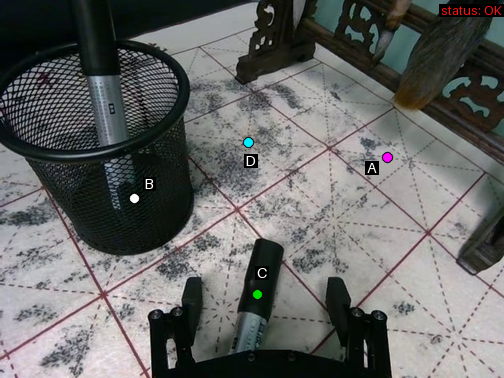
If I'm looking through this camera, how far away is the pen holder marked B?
about 6.2 inches
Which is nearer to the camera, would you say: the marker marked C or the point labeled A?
the marker marked C
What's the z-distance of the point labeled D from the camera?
about 10.3 inches
